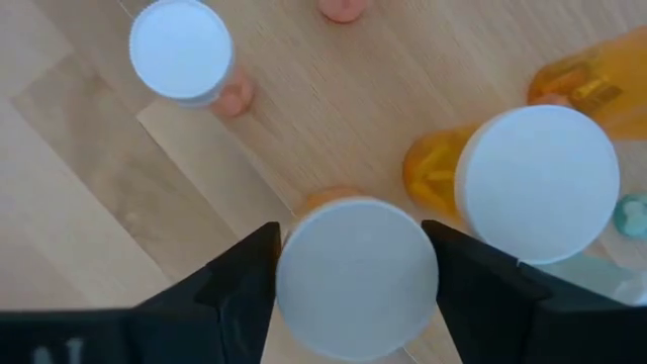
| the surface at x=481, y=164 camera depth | 8.8 cm. |
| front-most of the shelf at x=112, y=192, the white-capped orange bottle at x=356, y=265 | The white-capped orange bottle. |
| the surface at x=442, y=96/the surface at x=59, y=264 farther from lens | The surface at x=59, y=264. |
